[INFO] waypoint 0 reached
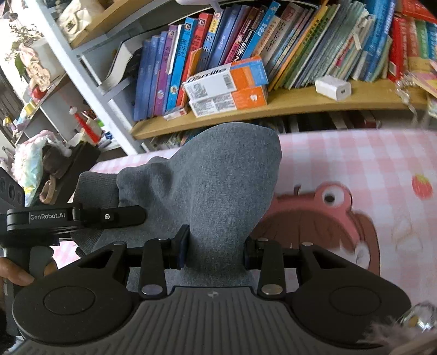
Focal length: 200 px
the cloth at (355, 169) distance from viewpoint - 22 centimetres
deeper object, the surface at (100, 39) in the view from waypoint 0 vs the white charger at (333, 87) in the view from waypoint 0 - the surface at (100, 39) in the view from waypoint 0
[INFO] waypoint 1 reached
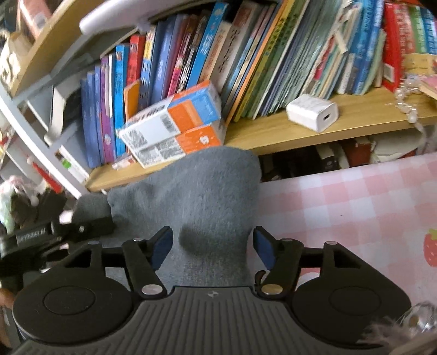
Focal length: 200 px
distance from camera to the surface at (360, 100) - 21 centimetres
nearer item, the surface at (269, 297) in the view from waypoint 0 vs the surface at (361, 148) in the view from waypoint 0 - the surface at (269, 297) in the view from waypoint 0
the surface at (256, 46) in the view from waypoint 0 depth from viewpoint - 30 centimetres
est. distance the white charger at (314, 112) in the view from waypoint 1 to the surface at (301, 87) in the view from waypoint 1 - 6 centimetres
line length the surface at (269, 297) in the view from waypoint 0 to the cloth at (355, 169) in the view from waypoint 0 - 25 centimetres
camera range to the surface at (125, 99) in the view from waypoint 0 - 48 centimetres
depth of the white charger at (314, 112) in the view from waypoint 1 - 20 centimetres
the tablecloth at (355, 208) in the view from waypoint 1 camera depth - 17 centimetres
